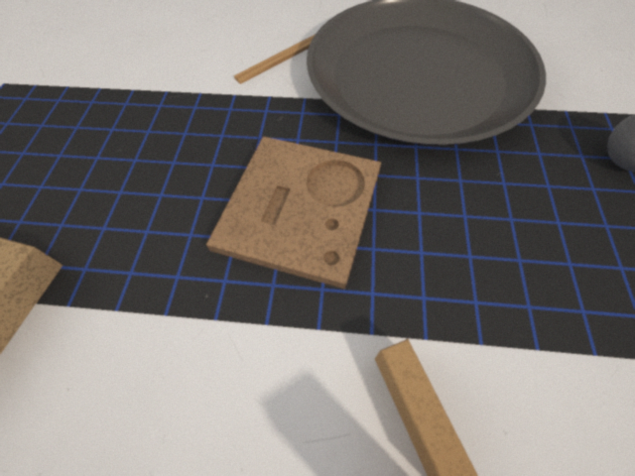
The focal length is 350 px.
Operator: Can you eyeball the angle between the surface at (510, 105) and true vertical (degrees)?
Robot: 57
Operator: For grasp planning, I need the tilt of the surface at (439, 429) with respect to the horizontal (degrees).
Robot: 0
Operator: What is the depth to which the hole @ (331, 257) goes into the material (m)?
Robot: 0.004
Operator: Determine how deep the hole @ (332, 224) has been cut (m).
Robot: 0.004
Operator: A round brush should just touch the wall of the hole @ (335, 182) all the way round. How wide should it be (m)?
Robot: 0.042
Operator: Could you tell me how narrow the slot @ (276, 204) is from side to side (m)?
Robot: 0.011
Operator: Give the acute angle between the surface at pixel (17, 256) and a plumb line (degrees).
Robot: 89
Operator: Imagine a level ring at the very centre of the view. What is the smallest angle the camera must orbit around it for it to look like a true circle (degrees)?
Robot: 29
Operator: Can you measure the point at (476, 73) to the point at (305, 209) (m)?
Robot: 0.212
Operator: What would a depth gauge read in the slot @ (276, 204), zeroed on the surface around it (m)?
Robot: 0.004
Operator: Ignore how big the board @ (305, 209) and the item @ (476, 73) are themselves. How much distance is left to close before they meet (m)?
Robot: 0.019
